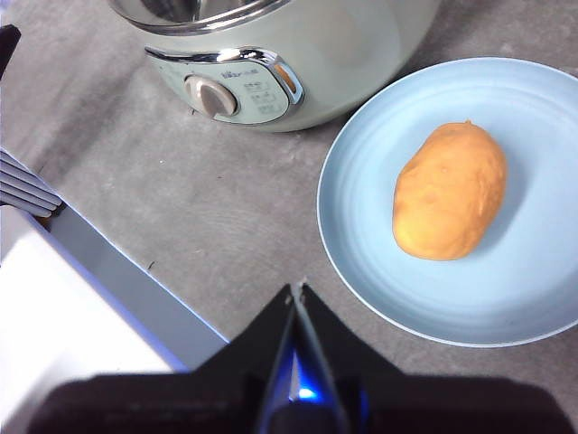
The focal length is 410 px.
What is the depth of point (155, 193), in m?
0.398
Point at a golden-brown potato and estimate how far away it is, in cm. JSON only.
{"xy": [449, 191], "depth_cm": 23.5}
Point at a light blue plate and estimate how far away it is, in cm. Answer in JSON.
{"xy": [532, 299], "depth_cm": 24.8}
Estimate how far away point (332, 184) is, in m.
0.313
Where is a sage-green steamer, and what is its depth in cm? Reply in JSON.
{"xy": [362, 55], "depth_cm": 27.9}
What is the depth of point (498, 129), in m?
0.292
